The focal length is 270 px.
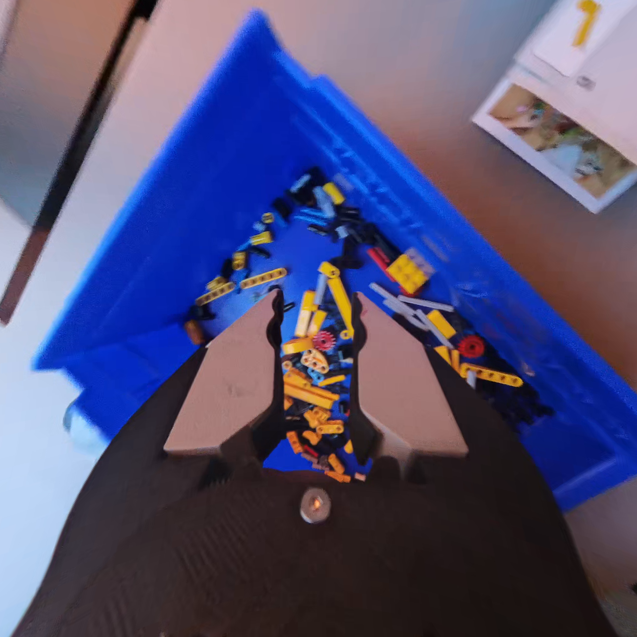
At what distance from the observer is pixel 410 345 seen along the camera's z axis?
94mm

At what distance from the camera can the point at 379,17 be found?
0.572ft

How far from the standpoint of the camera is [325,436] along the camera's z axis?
242 millimetres

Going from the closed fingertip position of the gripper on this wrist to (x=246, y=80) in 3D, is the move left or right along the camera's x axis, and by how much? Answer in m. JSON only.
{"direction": "left", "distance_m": 0.031}

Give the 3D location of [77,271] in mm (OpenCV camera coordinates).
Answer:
(-236, -46, 262)

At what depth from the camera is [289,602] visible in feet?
0.129

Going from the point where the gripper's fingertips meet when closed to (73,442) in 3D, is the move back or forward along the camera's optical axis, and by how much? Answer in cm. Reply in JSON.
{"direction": "forward", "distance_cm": 13.0}

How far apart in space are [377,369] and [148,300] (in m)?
0.175

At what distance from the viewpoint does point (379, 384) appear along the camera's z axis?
0.260 ft

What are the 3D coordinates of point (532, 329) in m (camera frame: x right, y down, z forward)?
(0.093, 0.005, 0.116)

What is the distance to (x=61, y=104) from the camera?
0.229 metres

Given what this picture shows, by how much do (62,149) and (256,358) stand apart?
304mm

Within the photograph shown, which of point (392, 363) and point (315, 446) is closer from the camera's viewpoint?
point (392, 363)

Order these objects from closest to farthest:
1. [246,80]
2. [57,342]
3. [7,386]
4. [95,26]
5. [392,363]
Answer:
[392,363] → [246,80] → [57,342] → [95,26] → [7,386]

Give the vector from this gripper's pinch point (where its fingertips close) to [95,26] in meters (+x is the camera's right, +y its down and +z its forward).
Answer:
(-0.176, -0.216, 0.058)

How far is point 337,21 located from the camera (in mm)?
179

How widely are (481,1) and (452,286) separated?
0.175m

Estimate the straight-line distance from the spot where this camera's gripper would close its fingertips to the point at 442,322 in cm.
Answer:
10.3

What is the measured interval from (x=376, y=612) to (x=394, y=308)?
181mm

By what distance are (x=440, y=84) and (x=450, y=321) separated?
15.9 centimetres

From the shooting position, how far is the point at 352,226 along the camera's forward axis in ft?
0.653

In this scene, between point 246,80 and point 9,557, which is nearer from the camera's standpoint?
point 246,80

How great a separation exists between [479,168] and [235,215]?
0.553 feet

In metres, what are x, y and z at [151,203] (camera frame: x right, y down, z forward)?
(-0.081, -0.056, 0.130)

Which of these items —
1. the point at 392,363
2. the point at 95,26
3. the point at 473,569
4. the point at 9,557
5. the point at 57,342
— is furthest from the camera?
the point at 9,557

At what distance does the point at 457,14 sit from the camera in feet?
0.545

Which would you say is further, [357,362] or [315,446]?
[315,446]
